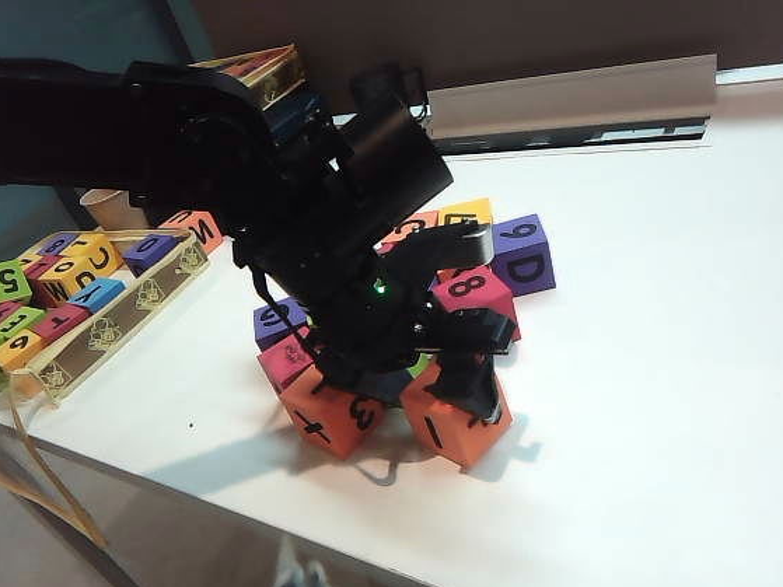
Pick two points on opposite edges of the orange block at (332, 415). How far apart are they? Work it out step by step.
True span ≈ 7.0 cm
Edges: (286, 389), (365, 434)
Span in the image = √((365 − 286)² + (434 − 389)²) = 91 px
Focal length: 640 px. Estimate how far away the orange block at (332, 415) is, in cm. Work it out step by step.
Depth = focal length × true span ÷ span in the image = 640 × 7.0 ÷ 91 = 49.2 cm
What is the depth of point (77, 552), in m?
1.02
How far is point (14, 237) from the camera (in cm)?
309.2
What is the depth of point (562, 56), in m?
0.82
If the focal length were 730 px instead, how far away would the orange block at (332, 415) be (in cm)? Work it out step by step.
Depth = focal length × true span ÷ span in the image = 730 × 7.0 ÷ 91 = 56.2 cm
